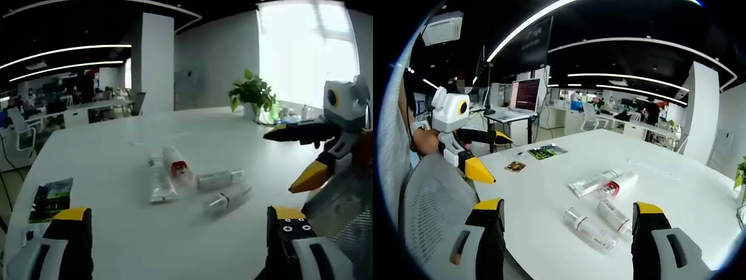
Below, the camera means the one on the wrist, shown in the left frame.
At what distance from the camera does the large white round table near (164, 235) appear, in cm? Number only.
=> 21.8
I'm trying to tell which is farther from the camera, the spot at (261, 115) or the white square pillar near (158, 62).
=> white square pillar near (158, 62)
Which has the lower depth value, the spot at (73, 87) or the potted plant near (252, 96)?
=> potted plant near (252, 96)
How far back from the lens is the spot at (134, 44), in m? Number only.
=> 2.694
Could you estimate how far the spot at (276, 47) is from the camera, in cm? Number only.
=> 186.4
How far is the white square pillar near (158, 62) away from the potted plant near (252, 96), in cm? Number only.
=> 233.4
